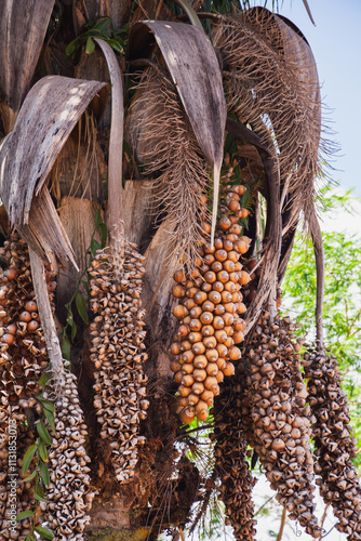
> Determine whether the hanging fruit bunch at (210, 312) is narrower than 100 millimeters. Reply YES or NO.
NO
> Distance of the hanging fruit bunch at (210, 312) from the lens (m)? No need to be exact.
approximately 2.62 meters
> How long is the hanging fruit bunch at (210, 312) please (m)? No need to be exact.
approximately 0.77 meters
